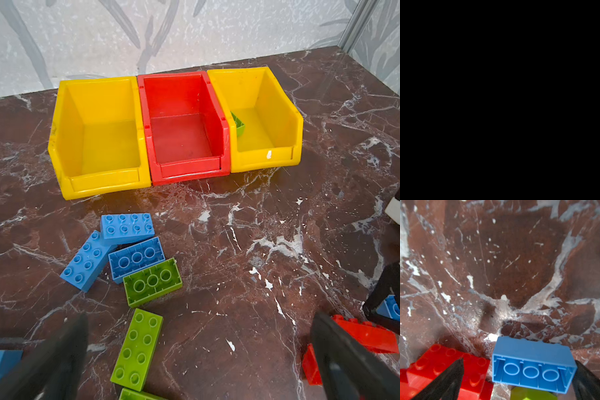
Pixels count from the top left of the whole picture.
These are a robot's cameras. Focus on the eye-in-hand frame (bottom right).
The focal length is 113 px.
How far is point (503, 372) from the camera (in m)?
0.097
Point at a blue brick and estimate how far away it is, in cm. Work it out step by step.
Position in the image: (533, 366)
Opposite edges: (492, 357), (576, 371)
Size in pixels = sqrt((576 - 492)^2 + (371 - 357)^2) = 85 px
Real size ≈ 6.5 cm
Distance from the camera = focal length * real size / size in pixels = 113 * 6.5 / 85 = 8.6 cm
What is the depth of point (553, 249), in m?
0.076
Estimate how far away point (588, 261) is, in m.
0.077
